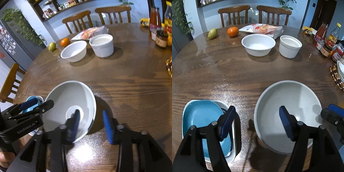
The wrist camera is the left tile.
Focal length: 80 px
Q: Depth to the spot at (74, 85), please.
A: about 7.6 in
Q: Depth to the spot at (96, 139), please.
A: about 6.1 in
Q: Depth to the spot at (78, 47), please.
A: about 13.5 in
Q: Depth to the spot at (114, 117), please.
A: about 6.6 in
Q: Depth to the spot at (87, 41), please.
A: about 15.7 in
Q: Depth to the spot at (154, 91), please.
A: about 6.1 in
